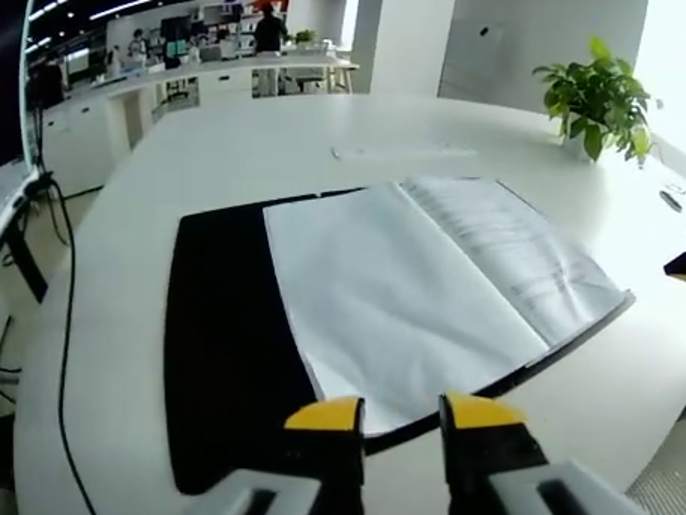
Q: Is pixel <306, 203> nearer the camera than pixel <409, 68>, or is it the reverse?
A: Pixel <306, 203>.
Q: How much distance separates the camera from pixel <397, 179>? (Unit: inches) Round it.
A: 18 inches.
Q: Estimate the true distance between pixel <275, 155> and pixel <397, 179>. (Unit: inches) Round it.
A: 9 inches.
Q: the depth at pixel <252, 496>? (Unit: inches) Round it.
A: 2 inches.
Q: Find the depth of pixel <527, 11>. (Unit: inches) Round it.
A: 77 inches.
